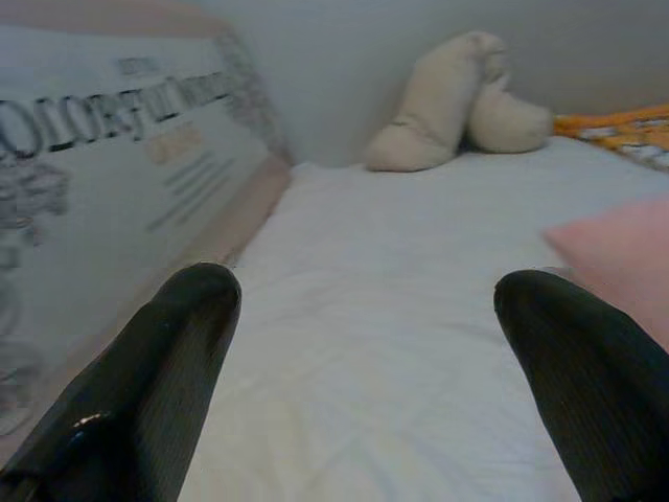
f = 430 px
camera depth of the bare sheet at <367, 314>	22 in.
the spot at <285, 315> distance from the bare sheet at <367, 314>	4 in.
the spot at <18, 331> depth	15 in.
the spot at <247, 416> distance from viewpoint	17 in.
